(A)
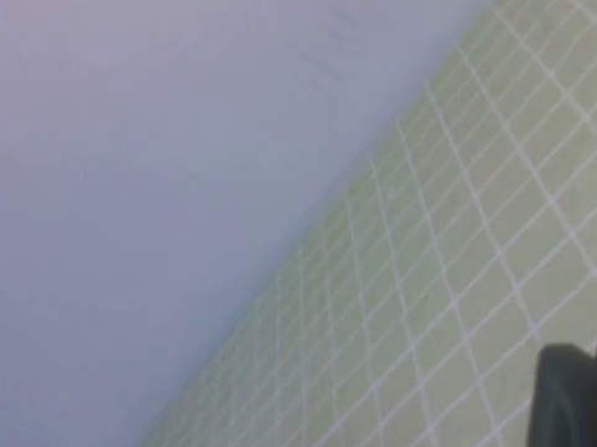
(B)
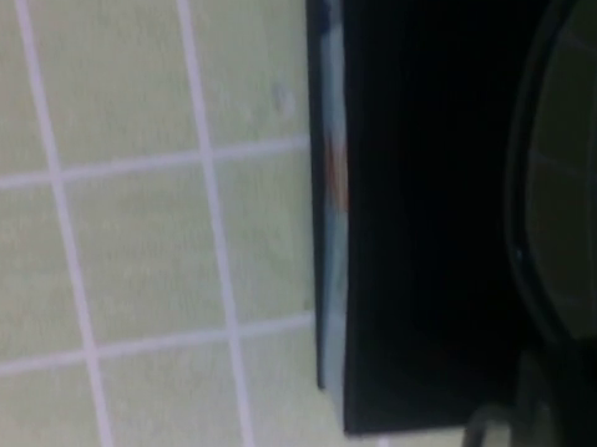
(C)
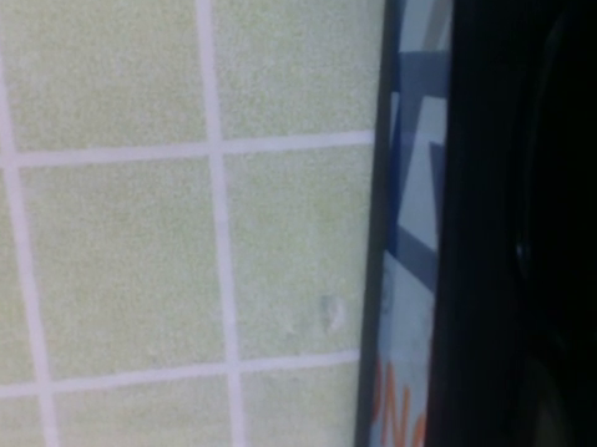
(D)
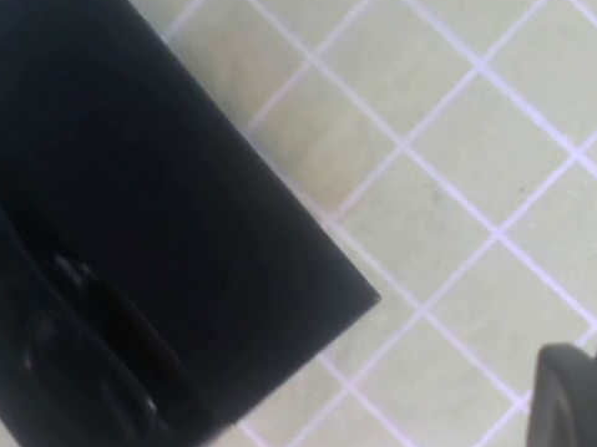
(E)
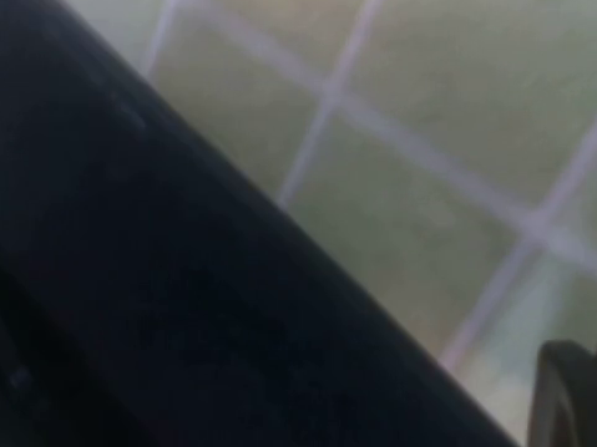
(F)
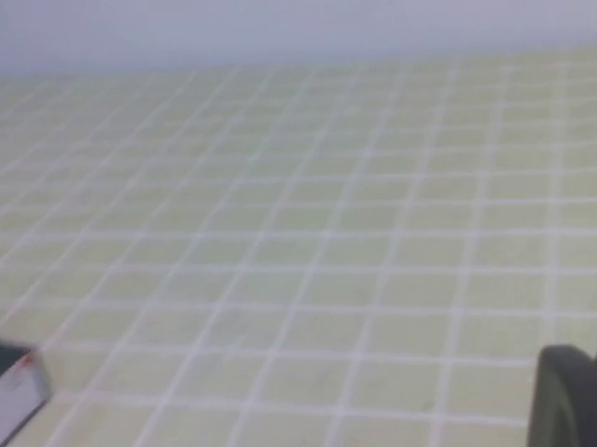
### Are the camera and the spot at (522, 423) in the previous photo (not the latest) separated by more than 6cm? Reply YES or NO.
YES

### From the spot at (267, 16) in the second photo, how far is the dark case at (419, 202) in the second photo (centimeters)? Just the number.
6

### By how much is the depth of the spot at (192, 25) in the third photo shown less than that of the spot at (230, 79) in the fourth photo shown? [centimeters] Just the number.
15

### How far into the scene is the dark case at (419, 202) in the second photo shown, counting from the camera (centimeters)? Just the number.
18

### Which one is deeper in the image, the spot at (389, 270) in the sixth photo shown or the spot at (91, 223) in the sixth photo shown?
spot at (91, 223) in the sixth photo shown

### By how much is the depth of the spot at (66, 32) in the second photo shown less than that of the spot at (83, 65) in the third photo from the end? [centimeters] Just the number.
6

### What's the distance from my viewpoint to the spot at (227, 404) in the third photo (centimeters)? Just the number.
16

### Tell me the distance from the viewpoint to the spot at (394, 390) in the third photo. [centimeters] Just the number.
15

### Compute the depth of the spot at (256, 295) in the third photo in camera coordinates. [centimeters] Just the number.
16

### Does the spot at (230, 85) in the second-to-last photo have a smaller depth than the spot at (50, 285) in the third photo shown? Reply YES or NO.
NO

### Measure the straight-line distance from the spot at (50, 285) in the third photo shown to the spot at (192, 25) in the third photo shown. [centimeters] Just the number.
6

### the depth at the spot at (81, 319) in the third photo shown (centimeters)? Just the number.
16

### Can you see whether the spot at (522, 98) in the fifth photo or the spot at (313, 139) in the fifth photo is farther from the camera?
spot at (313, 139) in the fifth photo

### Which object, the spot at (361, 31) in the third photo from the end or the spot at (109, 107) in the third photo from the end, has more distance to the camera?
spot at (361, 31) in the third photo from the end

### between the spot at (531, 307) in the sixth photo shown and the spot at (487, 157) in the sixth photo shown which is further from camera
spot at (487, 157) in the sixth photo shown

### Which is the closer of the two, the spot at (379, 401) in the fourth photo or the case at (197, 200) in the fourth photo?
case at (197, 200) in the fourth photo

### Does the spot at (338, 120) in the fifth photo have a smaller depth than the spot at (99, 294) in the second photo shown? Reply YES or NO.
YES

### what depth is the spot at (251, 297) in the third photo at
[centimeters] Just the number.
16

